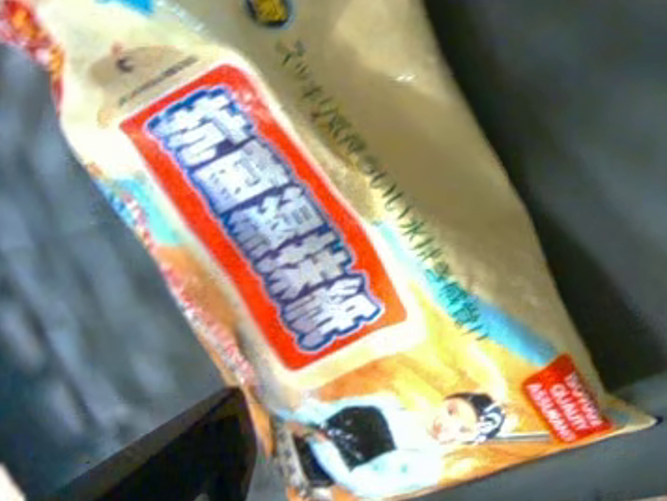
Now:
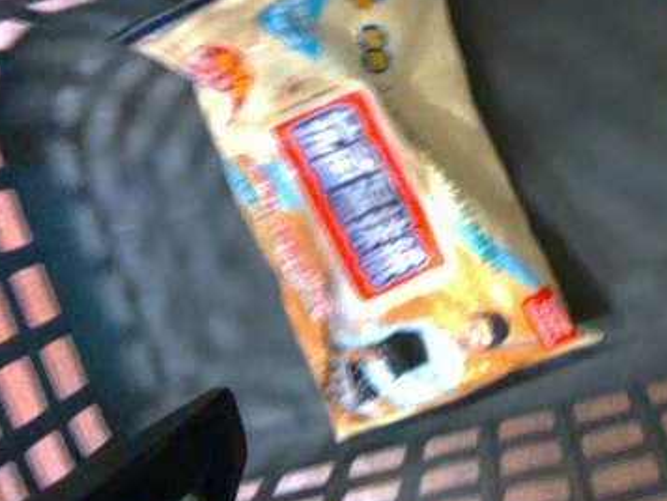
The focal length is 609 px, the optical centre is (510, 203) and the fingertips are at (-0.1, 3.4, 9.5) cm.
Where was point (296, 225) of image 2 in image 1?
[183, 264]
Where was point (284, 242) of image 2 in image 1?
[176, 284]
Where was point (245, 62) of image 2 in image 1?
[44, 25]
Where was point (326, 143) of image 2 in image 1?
[205, 143]
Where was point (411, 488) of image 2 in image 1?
out of view
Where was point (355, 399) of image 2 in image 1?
[307, 481]
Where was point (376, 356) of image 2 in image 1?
[323, 435]
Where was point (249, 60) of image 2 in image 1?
[46, 21]
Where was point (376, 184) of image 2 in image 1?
[293, 202]
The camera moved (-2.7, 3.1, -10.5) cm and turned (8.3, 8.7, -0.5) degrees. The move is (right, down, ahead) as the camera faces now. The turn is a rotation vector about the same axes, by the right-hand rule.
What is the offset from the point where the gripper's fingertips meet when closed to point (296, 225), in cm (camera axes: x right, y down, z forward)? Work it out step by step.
In image 1: (183, 264)
Lens distortion: small
With the camera's turn undone = (183, 264) rotated by (-8.3, -8.7, 0.5) degrees = (40, 363)
Disparity in x = 40 - 296 = -256 px
Pixels from centre = 40 - 510 = -470 px
Depth = (focal length * move right - pixels from centre * move ahead) / disparity = (609 * (-2.7) - (-470) * (-10.5)) / (-256) = (-1644.3 - 4935) / (-256) = -6579.3 / (-256) = 25.7 cm
Right of the camera = (x - centre x) * depth / focal length = (296 - 510) * 25.7 / 609 = -9.0 cm
Down from the camera = (y - centre y) * depth / focal length = (225 - 203) * 25.7 / 609 = 0.9 cm
Offset = (right, down, depth) - fingertips = (-9.0, 0.9, 25.7) - (-0.1, 3.4, 9.5) = (-8.9, -2.5, 16.2) cm
Between the fingers? no
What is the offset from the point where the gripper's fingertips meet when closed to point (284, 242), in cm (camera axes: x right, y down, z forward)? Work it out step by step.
In image 1: (176, 284)
Lens distortion: small
With the camera's turn undone = (176, 284) rotated by (-8.3, -8.7, 0.5) degrees = (28, 386)
Disparity in x = 28 - 284 = -256 px
Pixels from centre = 28 - 510 = -482 px
Depth = (focal length * move right - pixels from centre * move ahead) / disparity = (609 * (-2.7) - (-482) * (-10.5)) / (-256) = (-1644.3 - 5061) / (-256) = -6705.3 / (-256) = 26.2 cm
Right of the camera = (x - centre x) * depth / focal length = (284 - 510) * 26.2 / 609 = -9.7 cm
Down from the camera = (y - centre y) * depth / focal length = (242 - 203) * 26.2 / 609 = 1.7 cm
Offset = (right, down, depth) - fingertips = (-9.7, 1.7, 26.2) - (-0.1, 3.4, 9.5) = (-9.6, -1.7, 16.7) cm
Between the fingers? no
